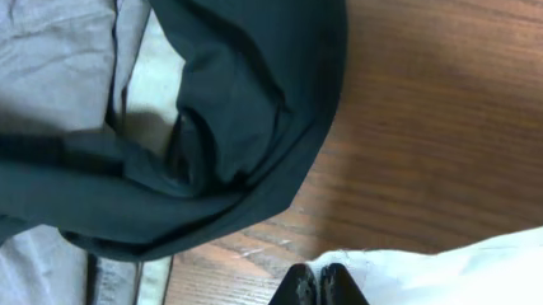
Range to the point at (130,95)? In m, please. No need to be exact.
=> about 0.27 m
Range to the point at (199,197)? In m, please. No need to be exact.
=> about 0.24 m
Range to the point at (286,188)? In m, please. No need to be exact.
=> about 0.26 m
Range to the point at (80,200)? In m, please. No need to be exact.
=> about 0.23 m
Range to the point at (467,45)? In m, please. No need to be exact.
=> about 0.26 m
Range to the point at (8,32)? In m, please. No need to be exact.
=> about 0.27 m
